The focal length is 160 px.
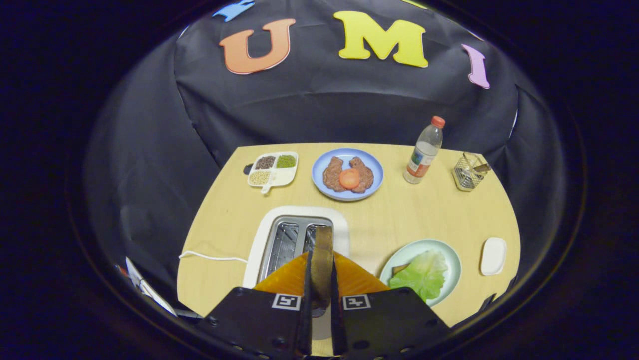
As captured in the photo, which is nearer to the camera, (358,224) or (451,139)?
(358,224)

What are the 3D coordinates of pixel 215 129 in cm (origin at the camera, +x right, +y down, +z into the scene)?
(-52.9, -30.0, 61.1)

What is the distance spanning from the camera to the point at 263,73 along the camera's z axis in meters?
0.438

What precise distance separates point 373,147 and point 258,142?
519 mm

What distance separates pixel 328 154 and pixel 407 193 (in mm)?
277

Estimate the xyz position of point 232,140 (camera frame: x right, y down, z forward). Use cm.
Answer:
(-45.2, -24.2, 67.8)

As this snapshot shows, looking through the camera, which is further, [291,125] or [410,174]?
[291,125]

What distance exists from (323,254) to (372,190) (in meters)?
0.321

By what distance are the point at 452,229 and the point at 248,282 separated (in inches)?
18.29

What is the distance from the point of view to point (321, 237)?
136 mm

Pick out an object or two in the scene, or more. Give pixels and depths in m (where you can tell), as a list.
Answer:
- tomato slice (349, 178): 0.429 m
- pale green plate (452, 260)
- table (399, 210): 0.376 m

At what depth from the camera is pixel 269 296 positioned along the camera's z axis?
0.059 metres

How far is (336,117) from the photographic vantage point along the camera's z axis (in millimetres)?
614

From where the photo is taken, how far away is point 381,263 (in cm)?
28.8

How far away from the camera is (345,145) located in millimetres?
583

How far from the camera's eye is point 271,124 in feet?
2.069

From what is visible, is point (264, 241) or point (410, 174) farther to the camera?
point (410, 174)

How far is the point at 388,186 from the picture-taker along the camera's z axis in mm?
433
